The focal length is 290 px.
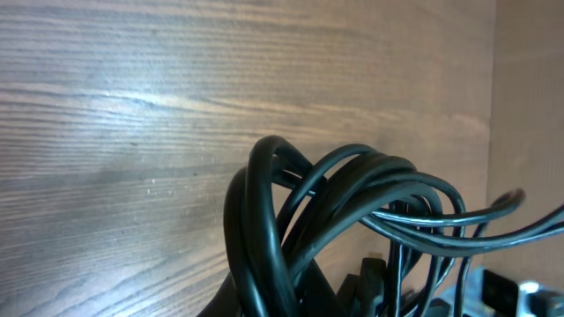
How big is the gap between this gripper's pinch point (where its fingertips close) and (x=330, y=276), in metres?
0.39

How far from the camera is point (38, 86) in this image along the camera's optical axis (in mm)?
223

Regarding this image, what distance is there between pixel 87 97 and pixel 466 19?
797 millimetres

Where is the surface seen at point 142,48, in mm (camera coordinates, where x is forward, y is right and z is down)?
(265, -131, -103)

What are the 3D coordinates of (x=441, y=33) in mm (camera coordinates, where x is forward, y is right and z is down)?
(608, 339, -268)

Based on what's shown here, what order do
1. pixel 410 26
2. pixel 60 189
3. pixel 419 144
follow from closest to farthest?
pixel 60 189 → pixel 410 26 → pixel 419 144

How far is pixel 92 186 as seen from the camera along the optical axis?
0.25m

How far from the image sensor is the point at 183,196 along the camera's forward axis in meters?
0.30

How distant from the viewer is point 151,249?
28.2cm

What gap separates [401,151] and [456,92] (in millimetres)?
267

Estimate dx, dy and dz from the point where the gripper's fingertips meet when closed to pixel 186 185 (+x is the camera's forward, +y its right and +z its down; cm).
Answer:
(20.4, -10.0, -0.6)

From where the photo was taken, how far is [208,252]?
31.9cm

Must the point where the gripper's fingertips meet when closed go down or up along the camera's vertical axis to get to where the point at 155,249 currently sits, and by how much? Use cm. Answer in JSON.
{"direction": "down", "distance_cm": 5.7}

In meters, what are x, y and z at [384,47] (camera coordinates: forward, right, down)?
(0.489, 0.174, -0.192)

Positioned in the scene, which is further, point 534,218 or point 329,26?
point 534,218

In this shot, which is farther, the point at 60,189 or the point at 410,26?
the point at 410,26

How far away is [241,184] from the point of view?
0.264ft

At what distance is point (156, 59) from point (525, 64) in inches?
35.83

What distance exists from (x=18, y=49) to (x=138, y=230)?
0.17 meters

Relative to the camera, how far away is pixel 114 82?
0.832 feet

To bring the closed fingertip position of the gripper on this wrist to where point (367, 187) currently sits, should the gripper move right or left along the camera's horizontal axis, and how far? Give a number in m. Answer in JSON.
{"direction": "right", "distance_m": 0.030}

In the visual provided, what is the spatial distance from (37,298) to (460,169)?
0.81 metres

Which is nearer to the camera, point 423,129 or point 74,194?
point 74,194

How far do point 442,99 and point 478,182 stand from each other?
314 millimetres

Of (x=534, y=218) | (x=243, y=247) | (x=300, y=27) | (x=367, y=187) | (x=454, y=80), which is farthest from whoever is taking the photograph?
(x=534, y=218)

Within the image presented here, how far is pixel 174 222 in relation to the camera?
29.5cm

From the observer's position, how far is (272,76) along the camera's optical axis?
1.166 ft
